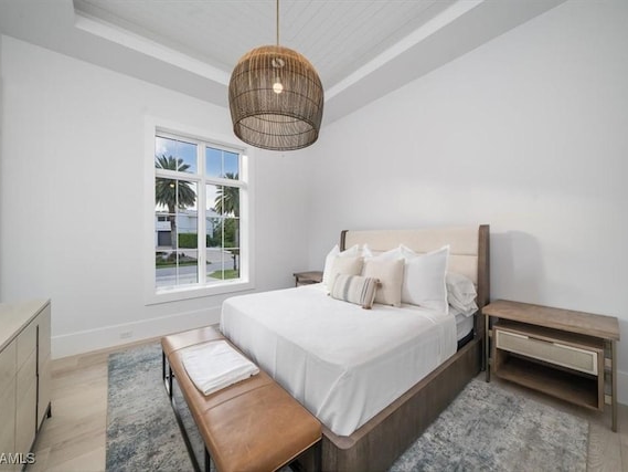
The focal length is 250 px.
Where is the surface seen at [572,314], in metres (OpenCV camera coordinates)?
(1.93, 0.59, 1.90)

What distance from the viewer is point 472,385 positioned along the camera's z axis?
79.8 inches

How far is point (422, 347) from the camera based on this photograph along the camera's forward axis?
5.19 ft

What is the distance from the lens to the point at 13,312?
1382 mm

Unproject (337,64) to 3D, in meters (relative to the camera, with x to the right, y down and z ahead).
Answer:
(0.27, -2.02, 3.00)

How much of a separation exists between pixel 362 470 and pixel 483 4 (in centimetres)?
322

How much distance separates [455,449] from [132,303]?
3222 mm

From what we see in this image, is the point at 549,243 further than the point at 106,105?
No

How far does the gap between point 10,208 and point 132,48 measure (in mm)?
1878

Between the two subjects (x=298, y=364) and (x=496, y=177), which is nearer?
(x=298, y=364)

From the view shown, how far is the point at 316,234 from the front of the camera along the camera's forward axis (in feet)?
14.3

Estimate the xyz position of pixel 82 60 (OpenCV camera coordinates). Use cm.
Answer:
(-240, -182, 261)

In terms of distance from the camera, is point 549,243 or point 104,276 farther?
point 104,276

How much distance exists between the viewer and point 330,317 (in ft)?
5.81

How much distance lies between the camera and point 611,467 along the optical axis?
133 cm

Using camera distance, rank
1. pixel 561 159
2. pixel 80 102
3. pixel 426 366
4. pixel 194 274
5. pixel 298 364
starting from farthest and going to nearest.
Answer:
pixel 194 274 → pixel 80 102 → pixel 561 159 → pixel 426 366 → pixel 298 364

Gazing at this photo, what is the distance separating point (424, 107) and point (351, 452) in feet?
10.5

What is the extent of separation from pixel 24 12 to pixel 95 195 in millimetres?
1513

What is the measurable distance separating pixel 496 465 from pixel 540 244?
171 cm

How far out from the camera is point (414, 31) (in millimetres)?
2453

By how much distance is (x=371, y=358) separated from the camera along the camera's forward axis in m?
1.26

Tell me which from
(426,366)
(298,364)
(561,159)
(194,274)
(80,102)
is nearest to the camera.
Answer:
(298,364)

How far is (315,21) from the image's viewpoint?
7.82 ft
